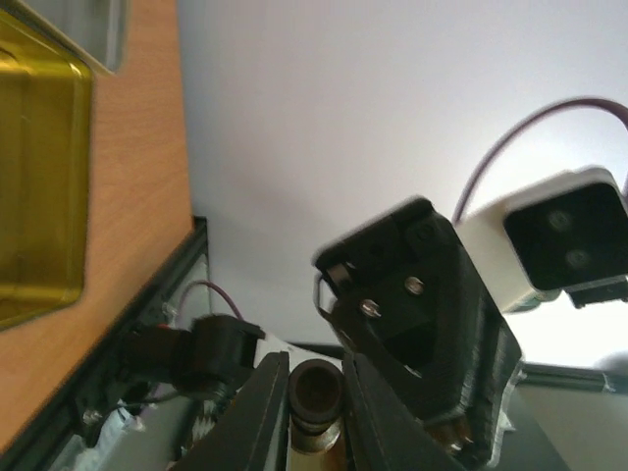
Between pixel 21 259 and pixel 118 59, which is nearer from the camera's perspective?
pixel 21 259

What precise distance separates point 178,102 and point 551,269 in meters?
0.531

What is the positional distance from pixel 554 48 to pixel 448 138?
0.194m

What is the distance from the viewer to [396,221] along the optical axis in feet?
0.594

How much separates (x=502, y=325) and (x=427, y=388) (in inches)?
2.33

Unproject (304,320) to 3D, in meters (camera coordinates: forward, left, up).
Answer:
(0.802, 0.013, -0.174)

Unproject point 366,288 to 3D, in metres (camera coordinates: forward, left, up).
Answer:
(0.170, -0.025, -0.023)

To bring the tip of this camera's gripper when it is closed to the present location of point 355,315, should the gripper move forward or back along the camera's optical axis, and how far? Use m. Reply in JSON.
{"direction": "forward", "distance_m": 0.065}

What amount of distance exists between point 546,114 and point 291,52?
16.40 inches

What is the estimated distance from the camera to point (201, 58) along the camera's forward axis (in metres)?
0.602

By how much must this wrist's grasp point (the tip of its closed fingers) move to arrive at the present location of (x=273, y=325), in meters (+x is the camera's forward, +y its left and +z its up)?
(0.717, 0.081, -0.152)

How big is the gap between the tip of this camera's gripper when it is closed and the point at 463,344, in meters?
0.053

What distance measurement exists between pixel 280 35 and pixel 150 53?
0.216 meters

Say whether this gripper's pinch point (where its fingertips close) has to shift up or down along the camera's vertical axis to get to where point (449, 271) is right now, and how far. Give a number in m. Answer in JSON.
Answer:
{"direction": "up", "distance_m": 0.021}

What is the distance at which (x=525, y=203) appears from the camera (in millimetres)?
161

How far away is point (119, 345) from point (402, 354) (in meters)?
0.363

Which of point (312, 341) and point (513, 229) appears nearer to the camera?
point (513, 229)

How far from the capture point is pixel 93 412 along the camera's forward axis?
0.378m

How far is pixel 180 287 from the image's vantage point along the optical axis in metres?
0.598

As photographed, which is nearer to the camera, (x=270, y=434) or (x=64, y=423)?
(x=270, y=434)

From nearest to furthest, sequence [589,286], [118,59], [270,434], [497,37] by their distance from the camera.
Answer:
[270,434], [589,286], [118,59], [497,37]

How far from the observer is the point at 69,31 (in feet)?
1.002

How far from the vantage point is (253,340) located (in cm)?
42.8

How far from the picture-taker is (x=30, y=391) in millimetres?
301

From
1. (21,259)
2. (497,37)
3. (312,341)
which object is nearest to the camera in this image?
(21,259)

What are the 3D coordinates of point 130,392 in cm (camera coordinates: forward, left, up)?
(45.2, 21.4, -18.5)

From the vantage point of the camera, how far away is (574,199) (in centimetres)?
15.1
